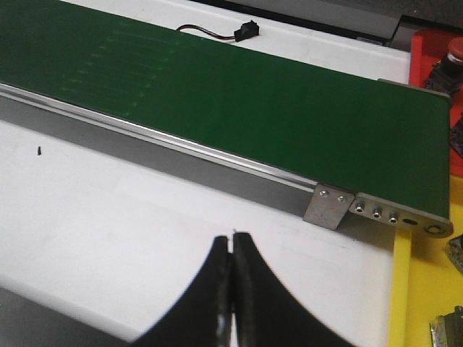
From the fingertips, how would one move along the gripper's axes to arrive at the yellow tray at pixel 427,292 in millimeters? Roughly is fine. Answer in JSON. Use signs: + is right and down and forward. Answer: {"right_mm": 176, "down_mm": 152, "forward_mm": 169}
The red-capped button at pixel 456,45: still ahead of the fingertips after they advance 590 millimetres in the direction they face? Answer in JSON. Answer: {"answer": false}
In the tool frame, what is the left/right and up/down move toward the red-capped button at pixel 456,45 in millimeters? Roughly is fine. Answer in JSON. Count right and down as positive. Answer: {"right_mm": 257, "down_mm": -55}
